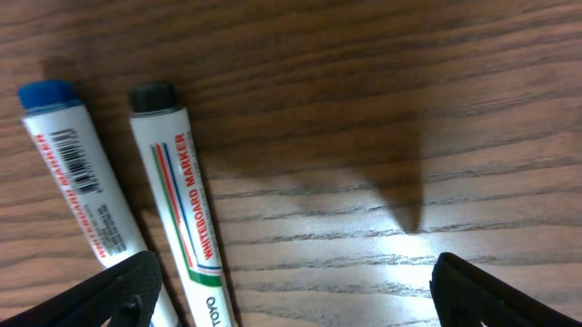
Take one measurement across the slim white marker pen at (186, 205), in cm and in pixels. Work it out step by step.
Actual span ≈ 1.5 cm
Edges: (158, 211), (206, 201)
Span in pixels = √((206 − 158)² + (211 − 201)²) = 49 px
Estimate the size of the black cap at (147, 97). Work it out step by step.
Actual span ≈ 1.3 cm
Edges: (130, 101), (175, 92)
Span in pixels = √((175 − 130)² + (101 − 92)²) = 46 px
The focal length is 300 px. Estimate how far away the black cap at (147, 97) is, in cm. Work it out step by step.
Distance = focal length × actual span ÷ span in pixels = 300 × 1.3 ÷ 46 = 8.5 cm
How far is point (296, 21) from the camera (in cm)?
8.5
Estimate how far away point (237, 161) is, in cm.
10.1
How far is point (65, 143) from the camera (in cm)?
8.7
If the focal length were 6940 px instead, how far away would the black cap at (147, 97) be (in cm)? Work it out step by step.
Distance = focal length × actual span ÷ span in pixels = 6940 × 1.3 ÷ 46 = 196.1 cm
